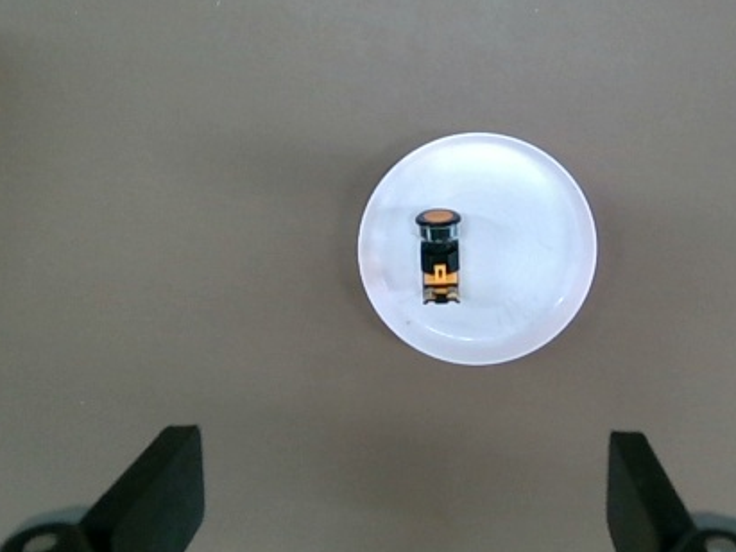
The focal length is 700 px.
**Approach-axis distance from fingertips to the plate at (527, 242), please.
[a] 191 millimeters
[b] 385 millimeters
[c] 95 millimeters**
[b]

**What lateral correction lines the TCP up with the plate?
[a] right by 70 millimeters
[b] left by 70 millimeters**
[a]

